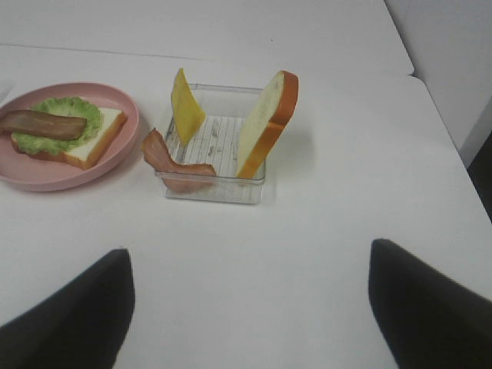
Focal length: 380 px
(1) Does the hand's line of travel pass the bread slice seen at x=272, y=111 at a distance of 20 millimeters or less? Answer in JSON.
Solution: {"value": false}
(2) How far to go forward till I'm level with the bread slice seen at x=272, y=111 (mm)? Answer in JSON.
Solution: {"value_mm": 326}
